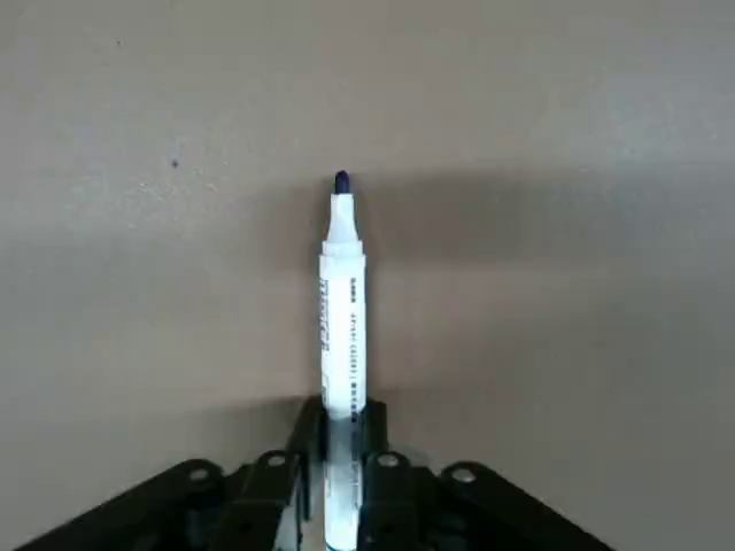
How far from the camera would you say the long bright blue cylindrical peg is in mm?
no long bright blue cylindrical peg visible

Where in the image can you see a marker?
(345, 311)

